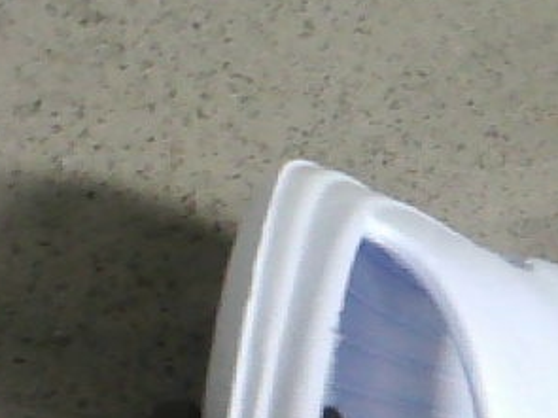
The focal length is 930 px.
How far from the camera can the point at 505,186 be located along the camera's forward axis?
1.195ft

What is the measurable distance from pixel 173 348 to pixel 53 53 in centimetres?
7.6

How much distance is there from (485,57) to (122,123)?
0.660 ft

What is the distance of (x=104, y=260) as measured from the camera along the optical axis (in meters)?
0.214

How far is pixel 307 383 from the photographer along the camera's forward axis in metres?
0.101

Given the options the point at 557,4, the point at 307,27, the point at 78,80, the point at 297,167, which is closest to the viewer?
the point at 297,167

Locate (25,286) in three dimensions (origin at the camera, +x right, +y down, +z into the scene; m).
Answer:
(-0.054, 0.017, 0.197)

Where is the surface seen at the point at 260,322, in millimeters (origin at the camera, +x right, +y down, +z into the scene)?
(-2, 13, 106)

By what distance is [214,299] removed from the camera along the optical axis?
0.773ft

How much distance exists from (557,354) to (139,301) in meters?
0.101

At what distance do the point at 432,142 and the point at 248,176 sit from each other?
10.0 cm

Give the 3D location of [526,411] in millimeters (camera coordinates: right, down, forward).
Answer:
(37, 30, 141)

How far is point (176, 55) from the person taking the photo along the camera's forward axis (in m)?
0.253

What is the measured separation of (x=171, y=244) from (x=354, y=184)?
97 mm

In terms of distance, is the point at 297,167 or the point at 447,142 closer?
the point at 297,167

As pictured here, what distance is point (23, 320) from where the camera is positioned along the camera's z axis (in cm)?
19.5

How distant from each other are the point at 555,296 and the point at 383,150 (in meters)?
0.150

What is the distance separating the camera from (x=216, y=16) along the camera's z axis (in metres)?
0.269

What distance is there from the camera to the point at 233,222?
0.249 m

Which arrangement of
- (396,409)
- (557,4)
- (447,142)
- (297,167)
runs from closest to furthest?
(297,167), (396,409), (447,142), (557,4)

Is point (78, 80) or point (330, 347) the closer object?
point (330, 347)

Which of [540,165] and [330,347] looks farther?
[540,165]

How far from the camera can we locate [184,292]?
22.9 cm
